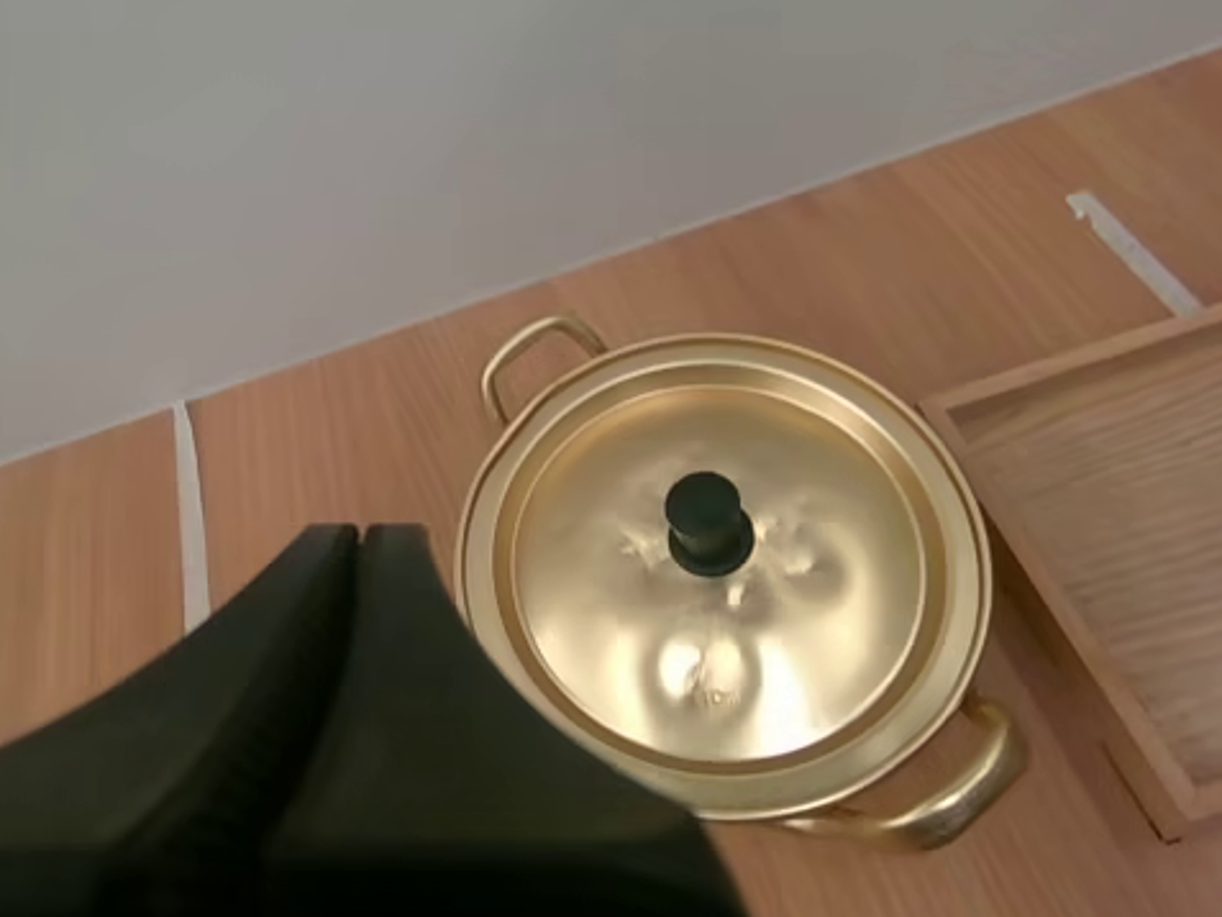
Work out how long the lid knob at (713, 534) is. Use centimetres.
Approximately 3.3 centimetres.
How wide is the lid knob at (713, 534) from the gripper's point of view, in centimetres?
Approximately 2.4 centimetres.
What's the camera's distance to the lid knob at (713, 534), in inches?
Approximately 12.0 inches.
